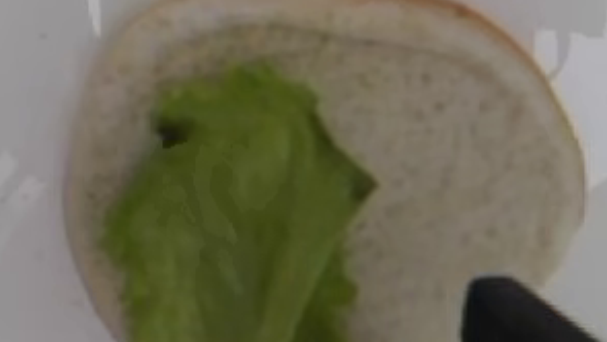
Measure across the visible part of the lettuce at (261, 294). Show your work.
Actual size ≈ 4.2 cm
Edges: (125, 325), (346, 275)
Size in pixels = √((346 - 125)² + (325 - 275)²) = 227 px
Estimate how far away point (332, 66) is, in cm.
16.5
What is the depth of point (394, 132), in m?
0.17
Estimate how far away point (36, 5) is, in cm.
18.5
